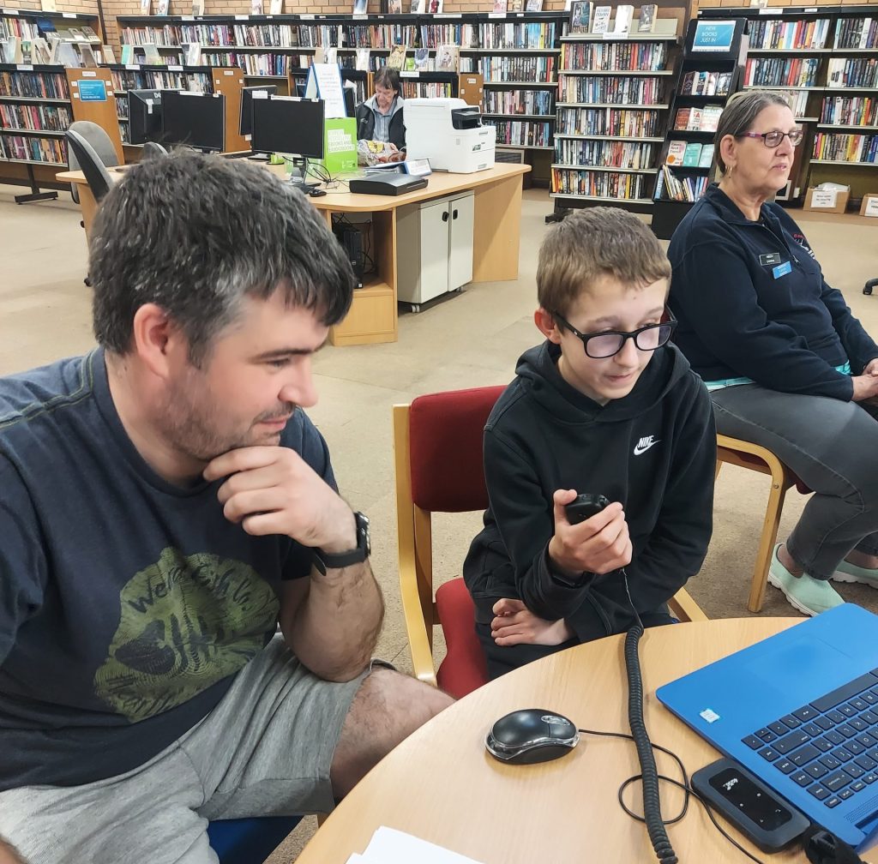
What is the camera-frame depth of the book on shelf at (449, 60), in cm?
734.0
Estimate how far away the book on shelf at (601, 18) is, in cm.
660.5
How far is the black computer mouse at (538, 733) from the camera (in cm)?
78.8
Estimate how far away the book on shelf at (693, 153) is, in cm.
614.1
